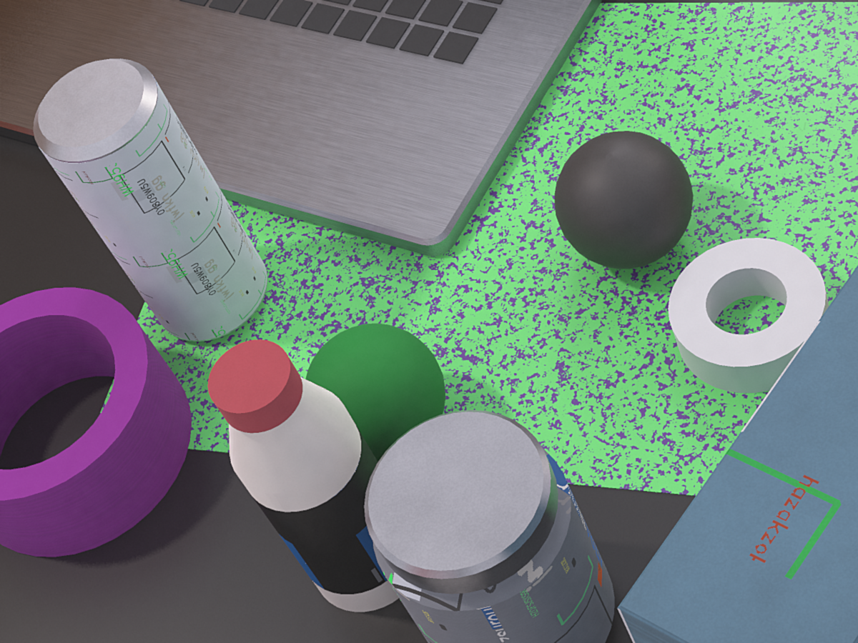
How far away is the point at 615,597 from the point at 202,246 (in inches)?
8.96

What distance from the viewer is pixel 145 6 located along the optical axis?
3.208 feet

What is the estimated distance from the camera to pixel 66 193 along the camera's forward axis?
3.066 feet

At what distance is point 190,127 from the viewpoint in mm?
918

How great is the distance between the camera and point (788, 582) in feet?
1.581

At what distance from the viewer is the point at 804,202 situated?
0.806 metres

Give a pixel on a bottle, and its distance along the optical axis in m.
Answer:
(302, 469), 0.677 m

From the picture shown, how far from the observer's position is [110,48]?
38.07 inches

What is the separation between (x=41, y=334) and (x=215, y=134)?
13.7cm

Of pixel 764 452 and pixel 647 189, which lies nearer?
pixel 764 452

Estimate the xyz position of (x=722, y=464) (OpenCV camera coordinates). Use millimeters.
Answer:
(77, 37, 506)

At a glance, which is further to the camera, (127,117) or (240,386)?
(127,117)

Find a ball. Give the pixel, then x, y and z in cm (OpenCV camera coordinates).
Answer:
(380, 381), at (-1.9, 2.3, 74.9)

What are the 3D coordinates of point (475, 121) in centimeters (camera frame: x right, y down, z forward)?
(2.1, -8.9, 86.8)

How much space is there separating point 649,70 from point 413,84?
0.355ft

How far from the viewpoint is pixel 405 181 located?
0.860 meters

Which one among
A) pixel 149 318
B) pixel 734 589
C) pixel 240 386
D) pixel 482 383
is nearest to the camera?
pixel 734 589

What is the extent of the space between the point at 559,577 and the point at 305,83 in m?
0.337

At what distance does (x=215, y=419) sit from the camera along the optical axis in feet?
2.720
